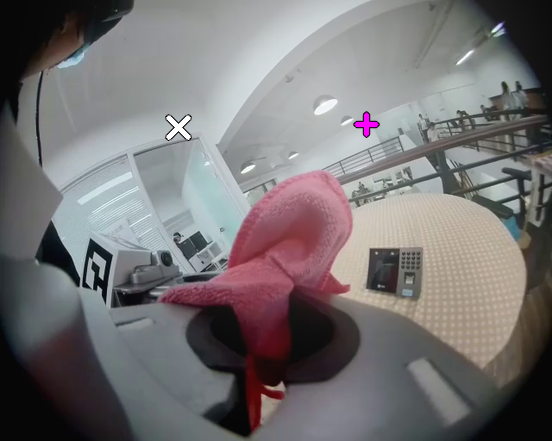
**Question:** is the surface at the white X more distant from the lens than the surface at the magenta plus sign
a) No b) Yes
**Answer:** a

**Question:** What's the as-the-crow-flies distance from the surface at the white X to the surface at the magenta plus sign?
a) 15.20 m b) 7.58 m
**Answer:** b

